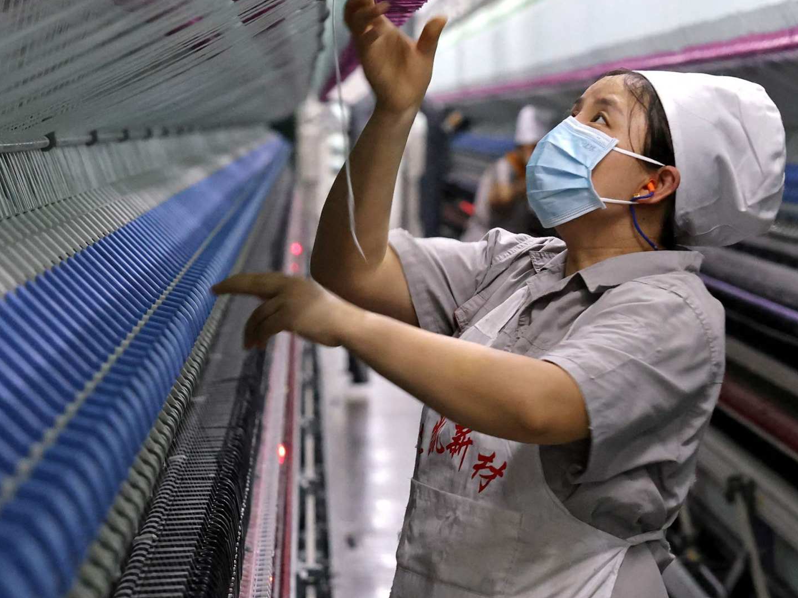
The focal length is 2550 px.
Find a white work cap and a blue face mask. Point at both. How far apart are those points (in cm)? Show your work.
White work cap: at (722, 157), depth ≈ 294.4 cm
Blue face mask: at (571, 171), depth ≈ 294.7 cm
Gap across the image ≈ 17.4 cm
Depth gap = 294.7 − 294.4 = 0.3 cm
Distance = √(gap across the image² + depth gap²) = √(17.4² + 0.3²) = 17.4 cm
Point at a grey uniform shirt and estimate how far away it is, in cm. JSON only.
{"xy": [615, 374], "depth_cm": 271.4}
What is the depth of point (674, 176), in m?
2.945
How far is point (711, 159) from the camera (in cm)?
294.5
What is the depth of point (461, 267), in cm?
328.5
